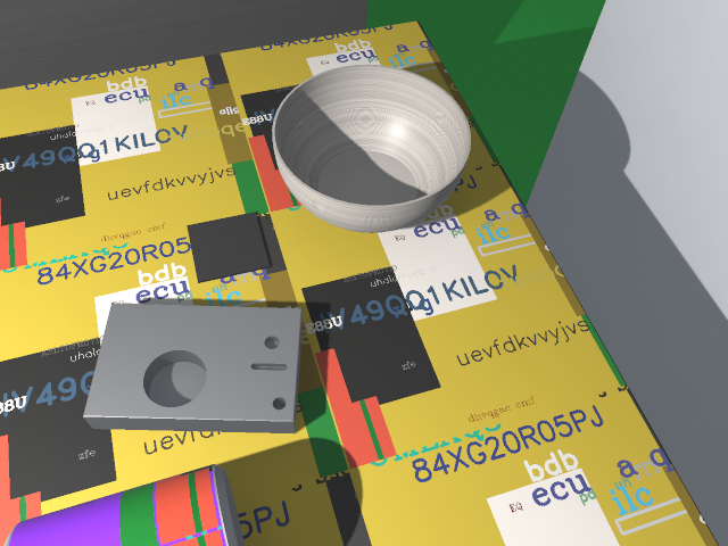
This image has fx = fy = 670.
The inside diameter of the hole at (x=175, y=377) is 40 mm.
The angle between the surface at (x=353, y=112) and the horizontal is 59°.
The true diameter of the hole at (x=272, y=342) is 10 mm.
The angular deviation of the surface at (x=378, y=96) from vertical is 18°.
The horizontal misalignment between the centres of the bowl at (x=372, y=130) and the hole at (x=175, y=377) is 219 mm.
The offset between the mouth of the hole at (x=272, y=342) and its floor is 6 mm.
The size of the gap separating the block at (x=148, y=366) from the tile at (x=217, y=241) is 31 mm.
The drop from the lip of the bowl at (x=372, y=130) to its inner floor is 63 mm.
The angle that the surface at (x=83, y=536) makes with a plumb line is 74°.
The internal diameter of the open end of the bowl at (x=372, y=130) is 143 mm.
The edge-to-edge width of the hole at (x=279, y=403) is 8 mm.
